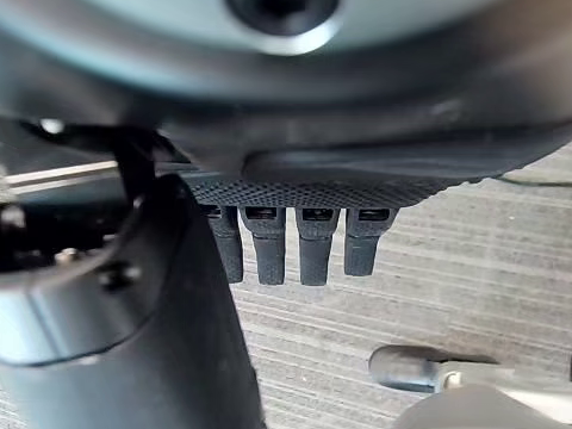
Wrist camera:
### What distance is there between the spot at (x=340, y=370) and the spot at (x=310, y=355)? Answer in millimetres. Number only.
50

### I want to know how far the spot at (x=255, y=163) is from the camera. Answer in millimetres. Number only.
70

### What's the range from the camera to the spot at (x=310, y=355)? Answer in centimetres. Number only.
54.3

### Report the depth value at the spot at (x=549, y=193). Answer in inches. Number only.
20.2

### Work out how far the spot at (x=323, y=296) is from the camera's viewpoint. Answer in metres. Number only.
0.557

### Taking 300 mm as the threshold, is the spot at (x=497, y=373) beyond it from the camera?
yes

